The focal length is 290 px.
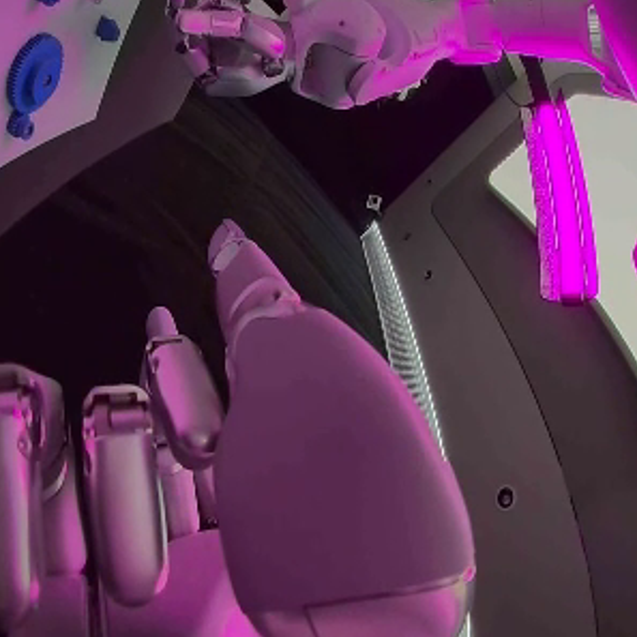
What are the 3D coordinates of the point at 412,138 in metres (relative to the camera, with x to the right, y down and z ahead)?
(0.973, -1.401, 2.665)

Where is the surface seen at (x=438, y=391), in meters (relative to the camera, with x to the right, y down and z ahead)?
(0.715, 0.322, 1.641)

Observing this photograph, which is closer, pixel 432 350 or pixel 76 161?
pixel 76 161

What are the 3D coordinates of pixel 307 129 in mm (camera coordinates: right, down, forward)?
(-42, -1419, 2559)

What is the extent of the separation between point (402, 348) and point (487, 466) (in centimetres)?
86.9

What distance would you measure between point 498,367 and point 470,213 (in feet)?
3.563

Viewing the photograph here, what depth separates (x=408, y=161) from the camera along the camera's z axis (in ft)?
9.094

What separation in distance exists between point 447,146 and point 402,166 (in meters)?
0.512

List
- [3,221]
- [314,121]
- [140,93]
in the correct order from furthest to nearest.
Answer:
[314,121] > [140,93] > [3,221]

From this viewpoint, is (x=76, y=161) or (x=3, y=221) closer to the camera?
(x=3, y=221)

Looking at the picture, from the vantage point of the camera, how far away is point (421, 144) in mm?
2694

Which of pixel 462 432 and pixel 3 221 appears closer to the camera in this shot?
pixel 3 221

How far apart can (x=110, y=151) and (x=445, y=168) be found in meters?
2.837

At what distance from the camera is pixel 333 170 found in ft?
9.032

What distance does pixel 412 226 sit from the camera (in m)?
2.543

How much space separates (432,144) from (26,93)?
10.394ft

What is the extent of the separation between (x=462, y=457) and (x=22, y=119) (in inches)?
67.56

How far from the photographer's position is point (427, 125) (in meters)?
2.609

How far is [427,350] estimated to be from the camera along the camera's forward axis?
6.024 feet

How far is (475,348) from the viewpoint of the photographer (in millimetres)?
1612

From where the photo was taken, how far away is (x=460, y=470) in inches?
52.11

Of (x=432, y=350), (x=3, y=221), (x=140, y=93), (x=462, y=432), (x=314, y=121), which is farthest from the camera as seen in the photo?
(x=314, y=121)

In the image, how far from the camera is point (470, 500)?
1.205 m
